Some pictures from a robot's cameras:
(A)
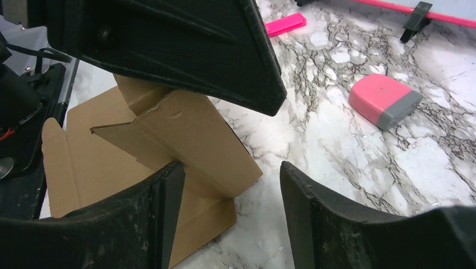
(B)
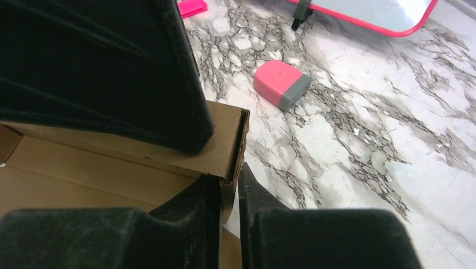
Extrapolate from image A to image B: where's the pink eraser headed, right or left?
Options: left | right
left
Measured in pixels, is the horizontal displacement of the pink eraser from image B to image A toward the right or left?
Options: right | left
right
